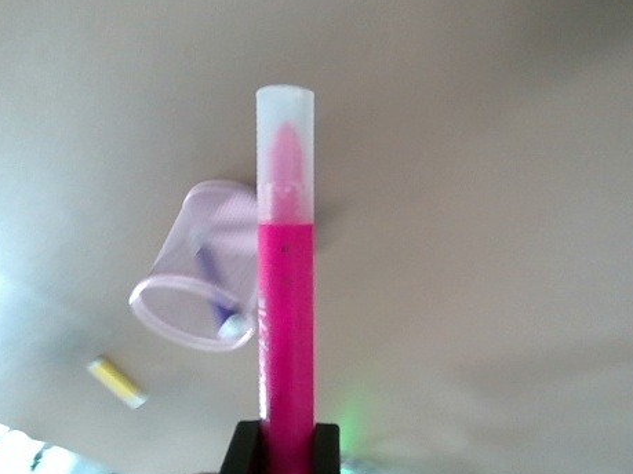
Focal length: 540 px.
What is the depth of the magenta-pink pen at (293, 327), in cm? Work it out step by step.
Real span ≈ 1.5 cm
Edges: (258, 327), (312, 327)
Span in pixels = 312 − 258 = 54 px
Distance from the camera = focal length × real span ÷ span in pixels = 540 × 1.5 ÷ 54 = 15.0 cm
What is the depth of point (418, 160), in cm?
35.7
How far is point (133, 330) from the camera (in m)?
0.66
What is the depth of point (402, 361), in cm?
58.1
